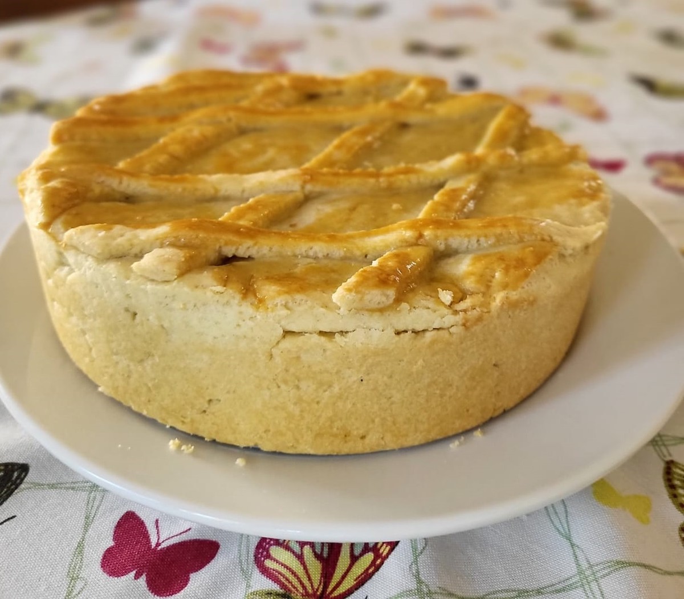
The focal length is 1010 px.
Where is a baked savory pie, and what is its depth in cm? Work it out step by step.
Pixel: (315, 256)
Opposite edges: (32, 239), (590, 268)
Size in pixels = √((590 − 32)² + (268 − 239)²) = 559 px
Physical size ≈ 19.5 cm
Depth = focal length × physical size ÷ size in pixels = 1010 × 19.5 ÷ 559 = 35.2 cm
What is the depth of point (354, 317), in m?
0.33
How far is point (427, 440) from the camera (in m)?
0.35
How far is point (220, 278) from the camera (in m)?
0.33
